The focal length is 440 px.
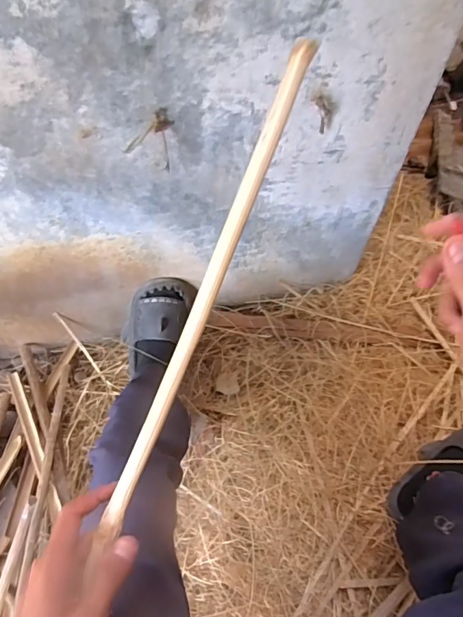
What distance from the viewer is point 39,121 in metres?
0.640

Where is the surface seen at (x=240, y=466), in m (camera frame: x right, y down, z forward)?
(0.019, 0.339, 0.900)

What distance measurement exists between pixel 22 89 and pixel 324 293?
737 mm

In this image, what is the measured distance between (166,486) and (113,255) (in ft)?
1.609

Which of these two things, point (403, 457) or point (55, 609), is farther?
point (403, 457)

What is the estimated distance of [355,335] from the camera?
3.479 ft

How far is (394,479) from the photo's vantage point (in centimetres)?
88.4

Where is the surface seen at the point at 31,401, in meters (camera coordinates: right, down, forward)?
(-0.459, 0.216, 0.958)

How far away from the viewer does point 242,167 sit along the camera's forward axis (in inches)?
30.90

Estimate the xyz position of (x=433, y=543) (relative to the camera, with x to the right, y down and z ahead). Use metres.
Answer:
(0.283, 0.332, 0.598)

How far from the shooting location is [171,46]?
2.006 feet

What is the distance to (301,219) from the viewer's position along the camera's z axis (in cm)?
91.5

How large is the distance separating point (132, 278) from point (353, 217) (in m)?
0.475

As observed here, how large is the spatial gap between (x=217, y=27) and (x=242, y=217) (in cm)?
34.9

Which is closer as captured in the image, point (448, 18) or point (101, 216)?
point (448, 18)

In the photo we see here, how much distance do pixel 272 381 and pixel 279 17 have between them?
0.650m

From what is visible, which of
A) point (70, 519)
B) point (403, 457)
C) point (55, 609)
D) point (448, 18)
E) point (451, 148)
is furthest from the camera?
point (451, 148)

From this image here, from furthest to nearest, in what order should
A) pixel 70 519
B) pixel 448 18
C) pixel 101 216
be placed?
pixel 101 216 > pixel 448 18 > pixel 70 519

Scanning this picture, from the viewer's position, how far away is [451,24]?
2.195 ft

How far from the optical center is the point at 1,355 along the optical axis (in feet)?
3.441

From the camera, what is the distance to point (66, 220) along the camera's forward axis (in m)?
0.785

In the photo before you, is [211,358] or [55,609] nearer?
[55,609]

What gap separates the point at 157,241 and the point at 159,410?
1.917 feet
